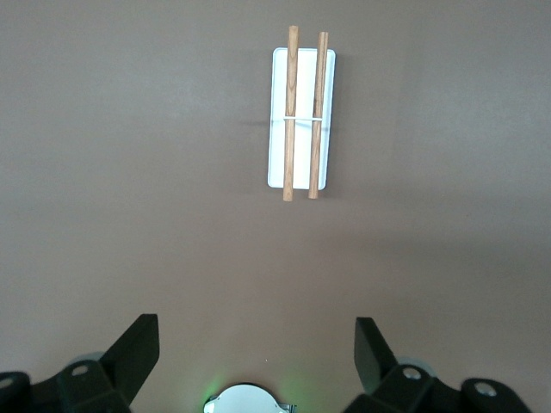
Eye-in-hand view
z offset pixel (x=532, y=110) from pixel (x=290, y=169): 8.0 cm.
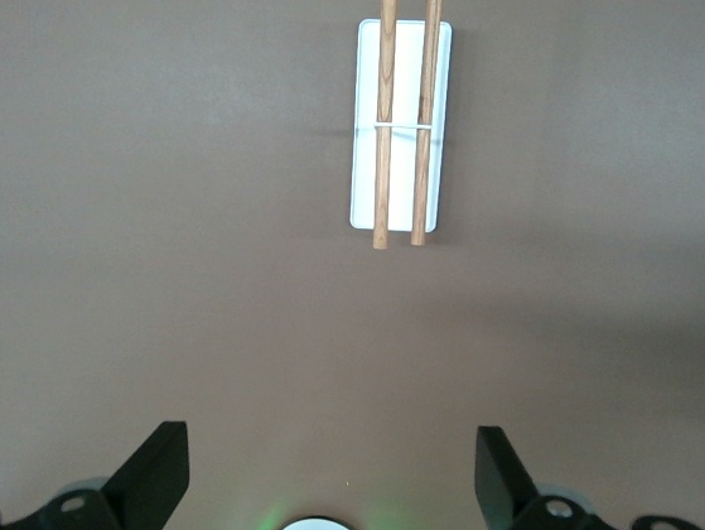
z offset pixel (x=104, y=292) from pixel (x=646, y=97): 10.6 cm.
